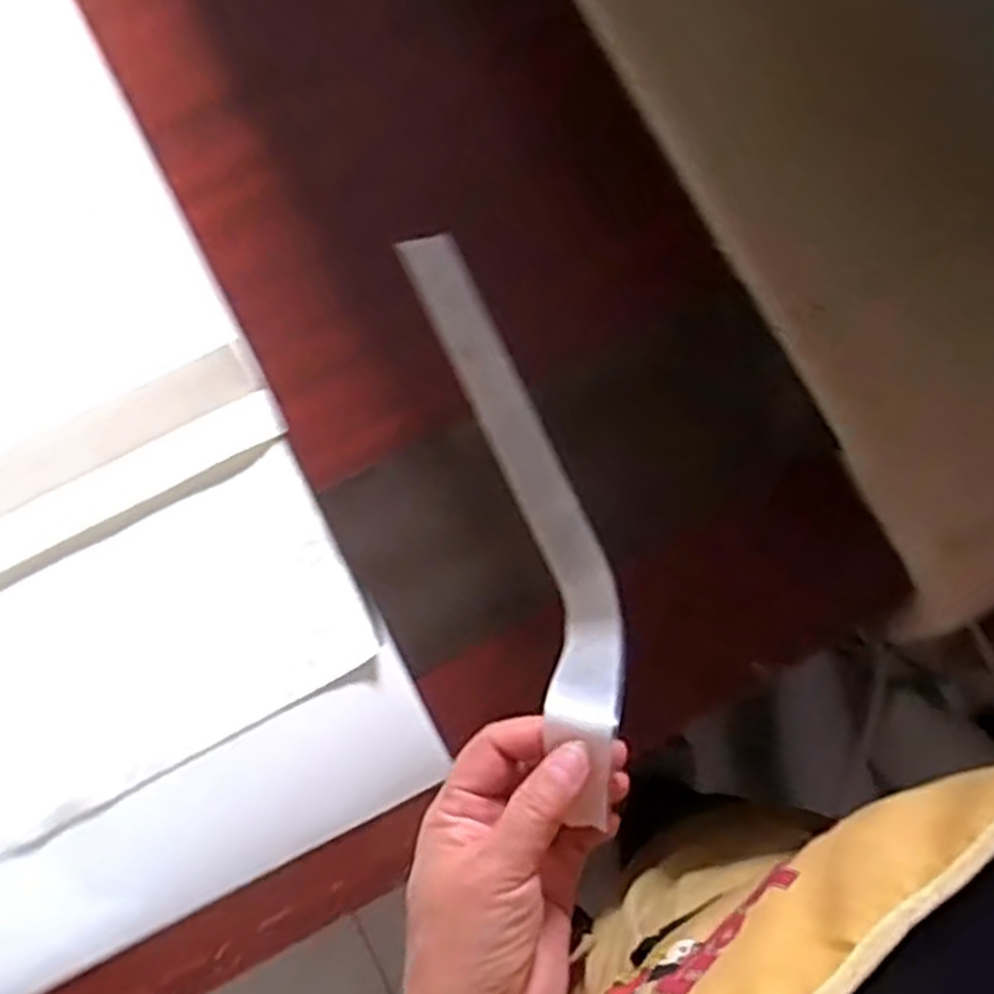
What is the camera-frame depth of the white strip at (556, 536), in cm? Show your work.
Edges: (431, 234), (608, 826)
True size across the view ~ 34.1 cm
Apparent size = sqrt((608 - 431)**2 + (826 - 234)**2) = 618 px
Focal length ~ 910 px
Distance from the camera = focal length * true size / apparent size = 910 * 34.1 / 618 = 50.2 cm
